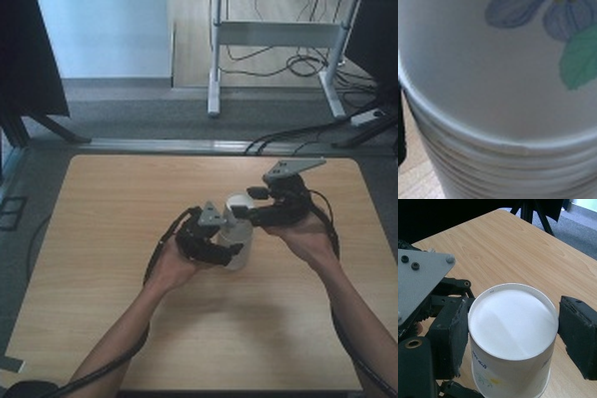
Question: I need to know: is point <490, 94> over 9cm from the camera?
Answer: no

Question: Checking: how far is point <537, 109> from my camera right now, in centimetres? Use a full sentence.
Answer: The range from the camera to point <537, 109> is 7.0cm.

Question: Let me check the distance from point <590, 125> to point <490, 94>. Use centimetres. Use a full sentence.
Answer: Going straight from point <590, 125> to point <490, 94> covers 2.2cm.

Question: Is the camera more than 20cm away from point <487, 184>?
Answer: no

Question: Point <485, 78> is less than 10cm from camera, true?
Answer: yes

Question: Find the distance between point <590, 125> and the camera. Use centimetres. Use a full sentence.
Answer: Point <590, 125> lies at roughly 7.5cm from the camera.

Question: Compute the depth of point <558, 121> in camera coordinates. Use centimetres. Use a full sentence.
Answer: The distance between the camera and point <558, 121> comes out to 7.2cm.

